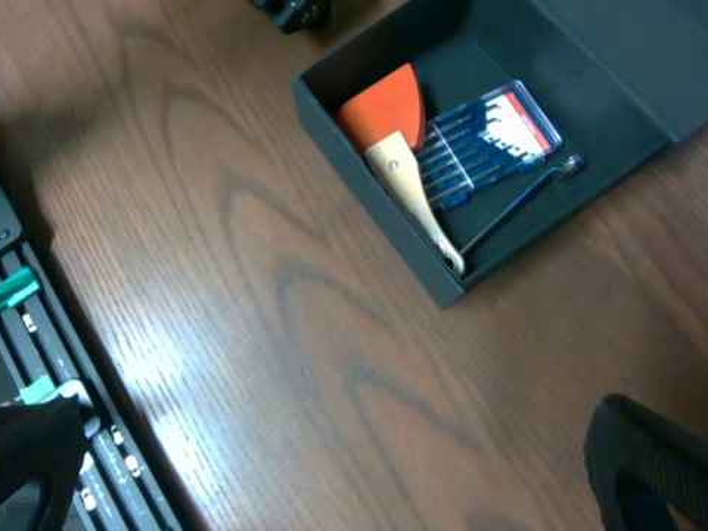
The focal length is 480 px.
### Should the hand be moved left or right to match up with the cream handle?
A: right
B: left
A

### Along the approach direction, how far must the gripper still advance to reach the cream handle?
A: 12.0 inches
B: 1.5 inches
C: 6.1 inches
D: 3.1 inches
A

